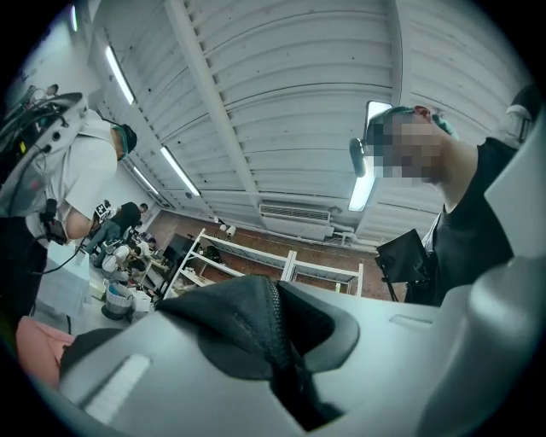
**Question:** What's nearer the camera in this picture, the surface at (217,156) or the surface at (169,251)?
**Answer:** surface at (217,156)

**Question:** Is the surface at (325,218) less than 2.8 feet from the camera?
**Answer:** no

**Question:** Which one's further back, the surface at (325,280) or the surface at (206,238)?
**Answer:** surface at (206,238)

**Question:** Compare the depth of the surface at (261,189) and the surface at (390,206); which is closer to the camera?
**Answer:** surface at (390,206)

